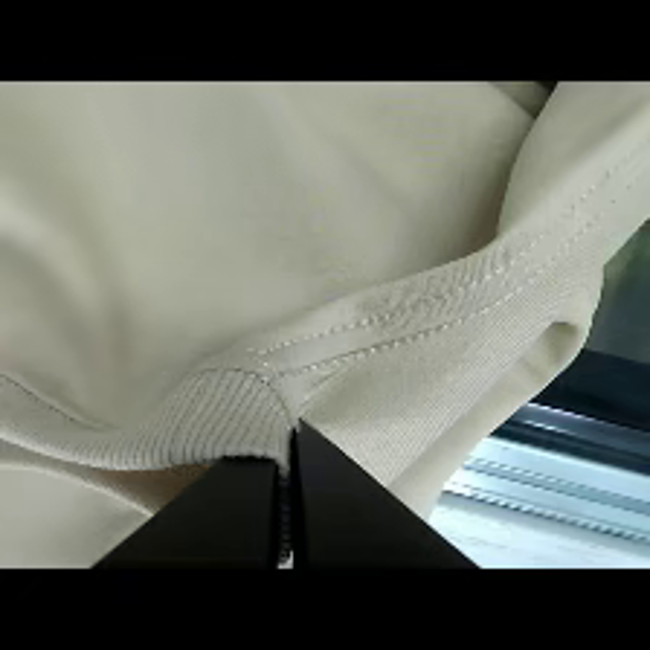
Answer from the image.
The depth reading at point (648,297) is 32 centimetres.
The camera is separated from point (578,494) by 36 centimetres.
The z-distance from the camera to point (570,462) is 36 centimetres.
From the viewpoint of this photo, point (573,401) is 34 centimetres away.
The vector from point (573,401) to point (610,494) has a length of 6 centimetres.
